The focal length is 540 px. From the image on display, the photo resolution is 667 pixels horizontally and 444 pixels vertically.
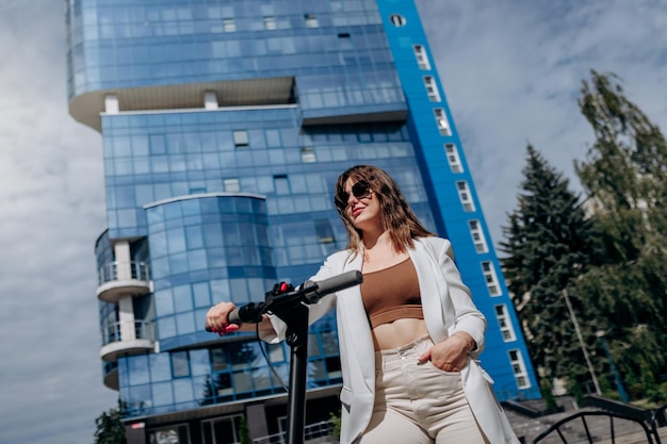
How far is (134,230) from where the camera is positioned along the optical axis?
31844 mm

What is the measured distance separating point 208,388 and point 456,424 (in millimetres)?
28652

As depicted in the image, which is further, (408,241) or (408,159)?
(408,159)

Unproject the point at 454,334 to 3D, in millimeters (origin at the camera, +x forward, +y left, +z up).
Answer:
(2172, -485, -453)

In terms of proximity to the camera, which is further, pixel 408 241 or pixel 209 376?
pixel 209 376

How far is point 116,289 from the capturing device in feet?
101

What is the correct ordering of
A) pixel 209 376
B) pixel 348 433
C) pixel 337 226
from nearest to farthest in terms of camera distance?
pixel 348 433 < pixel 209 376 < pixel 337 226

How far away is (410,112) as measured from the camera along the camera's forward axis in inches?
1533

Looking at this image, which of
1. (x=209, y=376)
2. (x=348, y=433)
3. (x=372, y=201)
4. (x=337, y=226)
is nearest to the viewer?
(x=348, y=433)

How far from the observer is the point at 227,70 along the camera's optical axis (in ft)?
123

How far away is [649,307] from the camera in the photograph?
24203 millimetres

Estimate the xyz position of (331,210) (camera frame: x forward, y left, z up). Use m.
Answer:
(34.72, 0.10, 0.75)

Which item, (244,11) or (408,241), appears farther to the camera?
(244,11)

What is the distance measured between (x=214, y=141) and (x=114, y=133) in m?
6.17

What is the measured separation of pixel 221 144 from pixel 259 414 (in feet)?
55.5

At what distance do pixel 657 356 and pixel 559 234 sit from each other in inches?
489

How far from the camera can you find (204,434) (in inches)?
1188

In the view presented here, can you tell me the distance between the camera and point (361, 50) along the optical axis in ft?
129

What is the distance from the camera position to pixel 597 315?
30672 millimetres

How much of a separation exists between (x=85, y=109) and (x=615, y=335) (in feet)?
118

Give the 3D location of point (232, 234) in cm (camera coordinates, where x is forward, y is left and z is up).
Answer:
(3144, 585, -74)

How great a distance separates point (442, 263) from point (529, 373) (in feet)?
111

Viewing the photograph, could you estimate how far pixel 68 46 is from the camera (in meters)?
38.1
